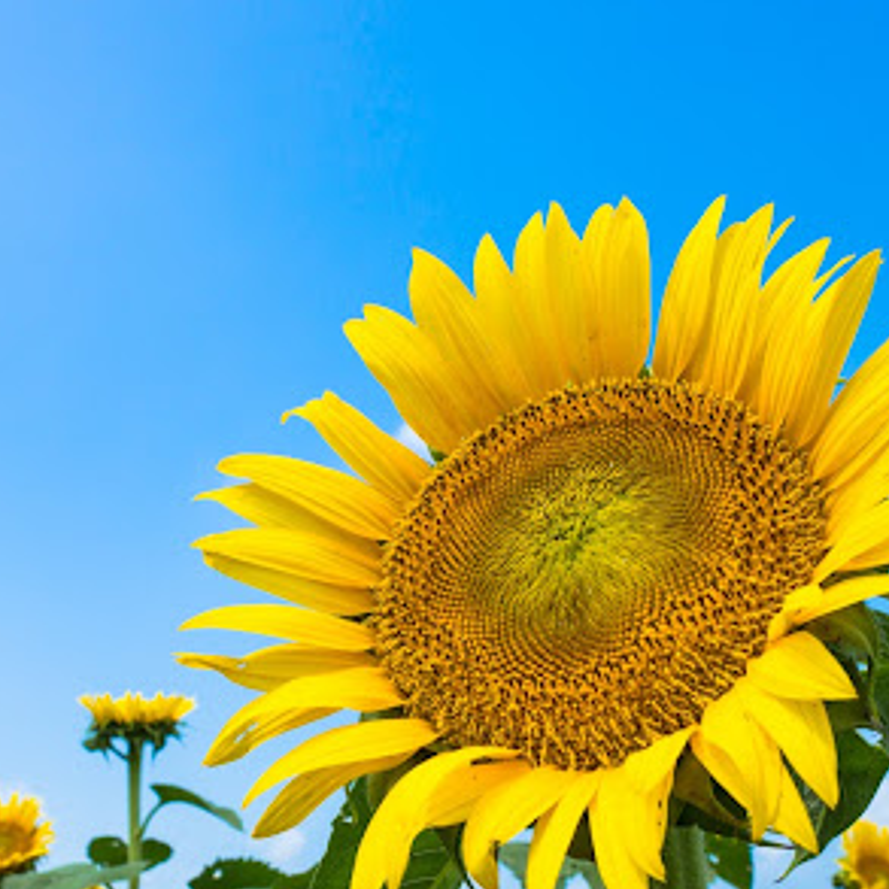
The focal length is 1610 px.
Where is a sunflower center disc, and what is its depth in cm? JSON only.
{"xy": [596, 568], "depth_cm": 49.6}
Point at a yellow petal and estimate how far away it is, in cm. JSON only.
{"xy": [289, 626], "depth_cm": 51.9}
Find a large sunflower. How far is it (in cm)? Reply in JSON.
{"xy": [590, 544], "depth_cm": 50.3}
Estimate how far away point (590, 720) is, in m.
0.462
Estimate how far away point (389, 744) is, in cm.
46.9
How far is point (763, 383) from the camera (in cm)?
50.1
